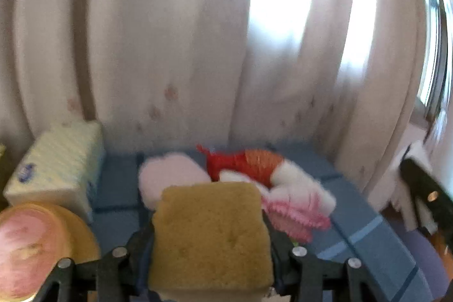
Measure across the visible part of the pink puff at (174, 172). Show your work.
True span ≈ 6.5 cm
Edges: (139, 189), (196, 162)
Span in the image = √((196 − 139)² + (189 − 162)²) = 63 px
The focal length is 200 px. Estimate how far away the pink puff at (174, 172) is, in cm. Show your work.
Distance from the camera = focal length × true span / span in the image = 200 × 6.5 / 63 = 20.6 cm
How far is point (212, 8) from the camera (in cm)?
16.7
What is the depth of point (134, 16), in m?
0.15
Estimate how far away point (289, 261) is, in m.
0.07
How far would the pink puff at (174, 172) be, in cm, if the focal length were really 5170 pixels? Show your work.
Distance from the camera = focal length × true span / span in the image = 5170 × 6.5 / 63 = 533.4 cm
